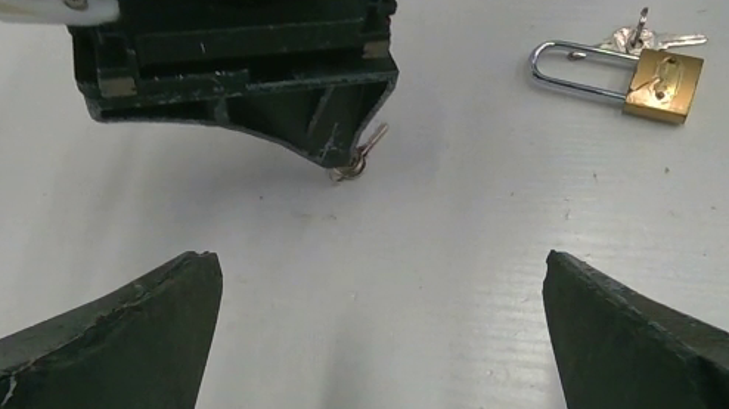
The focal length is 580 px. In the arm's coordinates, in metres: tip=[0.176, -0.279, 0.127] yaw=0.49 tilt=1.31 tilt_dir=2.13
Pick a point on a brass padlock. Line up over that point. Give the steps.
Brass padlock: pixel (661, 90)
Spot straight below the gripper: (450, 341)
Gap right in the image ≈ 0.098 m
Gap up in the image ≈ 0.099 m
Image right, in the arm's axes = (cos(yaw), sin(yaw)) = (cos(0.49), sin(0.49)) = (0.882, 0.471)
Image up, in the arm's axes = (-sin(yaw), cos(yaw)) = (-0.471, 0.882)
Move = gap right * image right + gap up * image up = 0.098 * (0.882, 0.471) + 0.099 * (-0.471, 0.882) = (0.040, 0.133) m
Target = tip + move = (0.176, -0.279) + (0.040, 0.133) = (0.216, -0.146) m
Distance to move = sqrt(0.040^2 + 0.133^2) = 0.139 m
Lined up before the move (within 0.02 m)? 0.139 >= 0.02, so no
